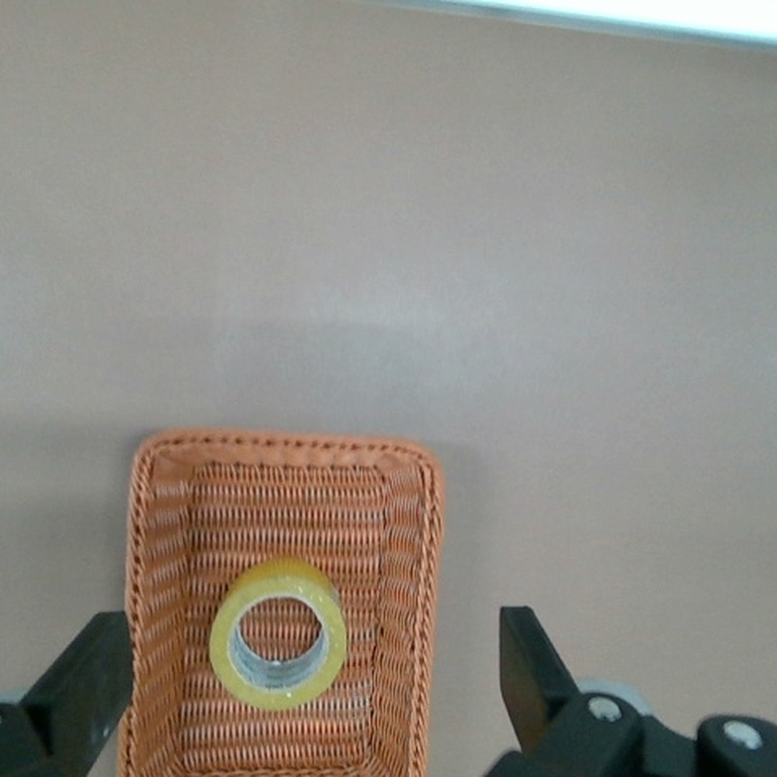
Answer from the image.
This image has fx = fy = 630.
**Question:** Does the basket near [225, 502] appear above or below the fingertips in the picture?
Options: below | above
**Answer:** above

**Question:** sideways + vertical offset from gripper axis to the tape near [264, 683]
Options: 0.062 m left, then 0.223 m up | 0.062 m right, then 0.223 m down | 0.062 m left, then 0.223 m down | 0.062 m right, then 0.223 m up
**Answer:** 0.062 m left, then 0.223 m down

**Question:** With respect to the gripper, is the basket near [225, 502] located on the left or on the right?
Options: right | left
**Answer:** left

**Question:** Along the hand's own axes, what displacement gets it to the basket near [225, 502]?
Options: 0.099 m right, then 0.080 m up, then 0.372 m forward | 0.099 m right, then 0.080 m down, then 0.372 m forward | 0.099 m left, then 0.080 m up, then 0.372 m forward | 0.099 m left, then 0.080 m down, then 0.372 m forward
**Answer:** 0.099 m left, then 0.080 m down, then 0.372 m forward

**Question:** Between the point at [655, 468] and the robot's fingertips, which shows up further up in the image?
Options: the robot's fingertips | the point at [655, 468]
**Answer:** the point at [655, 468]

